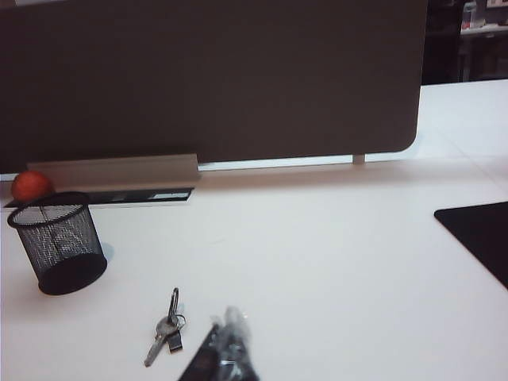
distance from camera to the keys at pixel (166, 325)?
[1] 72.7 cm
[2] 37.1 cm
2
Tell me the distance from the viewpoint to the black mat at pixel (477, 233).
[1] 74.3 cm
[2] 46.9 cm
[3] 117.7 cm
2
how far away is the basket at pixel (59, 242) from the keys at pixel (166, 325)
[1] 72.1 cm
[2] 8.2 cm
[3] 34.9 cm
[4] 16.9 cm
4
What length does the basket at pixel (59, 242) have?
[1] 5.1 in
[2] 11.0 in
1
